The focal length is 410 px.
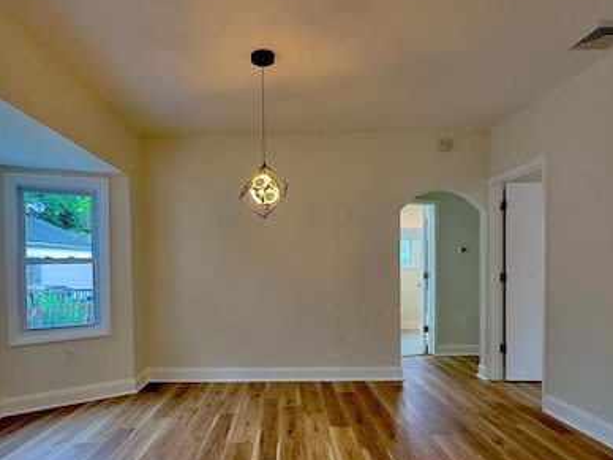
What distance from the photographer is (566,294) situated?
334 cm

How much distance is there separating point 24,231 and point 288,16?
293 centimetres

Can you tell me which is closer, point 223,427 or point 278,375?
point 223,427

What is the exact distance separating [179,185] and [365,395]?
2957 millimetres

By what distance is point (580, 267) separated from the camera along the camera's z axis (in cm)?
322

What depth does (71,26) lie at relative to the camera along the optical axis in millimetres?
2428

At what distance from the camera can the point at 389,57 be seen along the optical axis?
299 cm

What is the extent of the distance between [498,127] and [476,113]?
1.73 ft

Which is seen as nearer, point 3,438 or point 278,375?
point 3,438

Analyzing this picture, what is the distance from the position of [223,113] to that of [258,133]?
0.68 m

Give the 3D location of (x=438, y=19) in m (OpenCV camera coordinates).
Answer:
(0.74, -1.18, 2.57)

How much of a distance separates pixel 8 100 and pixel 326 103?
94.0 inches

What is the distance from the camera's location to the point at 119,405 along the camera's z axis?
3453 mm

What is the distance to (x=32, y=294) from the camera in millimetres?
3494

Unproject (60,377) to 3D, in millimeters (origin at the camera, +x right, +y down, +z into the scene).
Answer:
(-2310, 1380, 3497)

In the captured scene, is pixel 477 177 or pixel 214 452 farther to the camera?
pixel 477 177

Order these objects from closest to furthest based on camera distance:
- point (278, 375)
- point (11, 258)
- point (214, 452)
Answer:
point (214, 452) < point (11, 258) < point (278, 375)

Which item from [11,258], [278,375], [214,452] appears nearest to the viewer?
[214,452]

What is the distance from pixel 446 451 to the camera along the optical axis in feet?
8.68

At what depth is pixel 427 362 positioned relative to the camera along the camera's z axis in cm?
534

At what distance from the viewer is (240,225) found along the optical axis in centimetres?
446

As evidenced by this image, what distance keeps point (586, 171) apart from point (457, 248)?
9.46ft

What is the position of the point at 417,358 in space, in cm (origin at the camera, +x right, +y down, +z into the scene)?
(153, 182, 564)
